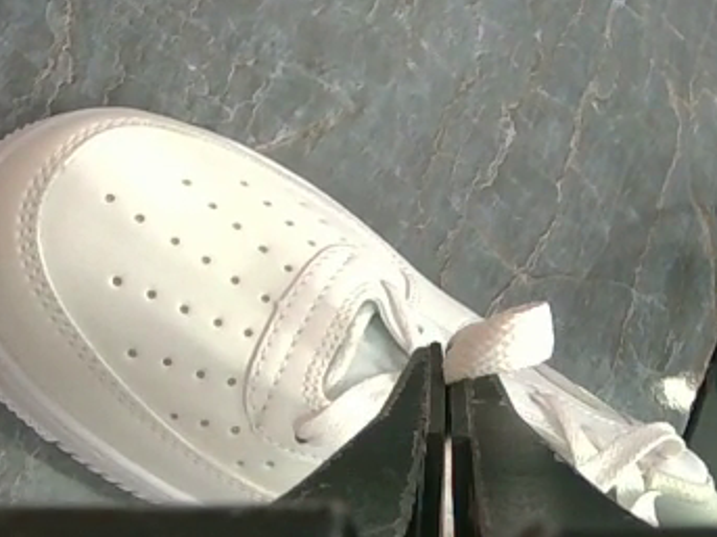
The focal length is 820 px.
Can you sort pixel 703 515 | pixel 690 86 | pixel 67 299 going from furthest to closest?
pixel 690 86
pixel 703 515
pixel 67 299

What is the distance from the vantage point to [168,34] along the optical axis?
25.6 centimetres

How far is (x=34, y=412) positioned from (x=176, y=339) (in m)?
0.04

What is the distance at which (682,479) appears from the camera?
0.693ft

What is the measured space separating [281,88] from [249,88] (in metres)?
0.01

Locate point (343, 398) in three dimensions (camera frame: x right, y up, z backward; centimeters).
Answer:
(-0.3, -2.9, -18.8)

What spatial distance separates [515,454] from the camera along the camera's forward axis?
95 millimetres

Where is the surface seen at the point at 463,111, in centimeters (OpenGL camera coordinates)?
(4.3, 6.3, -32.9)

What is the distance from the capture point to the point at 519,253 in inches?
13.39

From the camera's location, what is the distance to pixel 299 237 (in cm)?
20.5

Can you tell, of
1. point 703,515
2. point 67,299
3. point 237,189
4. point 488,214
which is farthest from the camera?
point 488,214

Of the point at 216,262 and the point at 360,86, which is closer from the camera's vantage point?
the point at 216,262

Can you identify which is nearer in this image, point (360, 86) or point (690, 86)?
point (360, 86)

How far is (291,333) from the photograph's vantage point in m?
0.19

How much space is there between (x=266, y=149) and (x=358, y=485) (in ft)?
0.65

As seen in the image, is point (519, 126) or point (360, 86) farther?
point (519, 126)

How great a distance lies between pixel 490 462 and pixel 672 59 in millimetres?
397

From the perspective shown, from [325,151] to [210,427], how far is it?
0.409ft

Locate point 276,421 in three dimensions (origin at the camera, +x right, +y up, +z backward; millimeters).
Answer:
(-18, -34, -188)

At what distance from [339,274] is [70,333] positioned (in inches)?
2.40

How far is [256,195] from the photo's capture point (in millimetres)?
206

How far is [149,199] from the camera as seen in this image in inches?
7.42

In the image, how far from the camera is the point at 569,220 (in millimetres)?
362
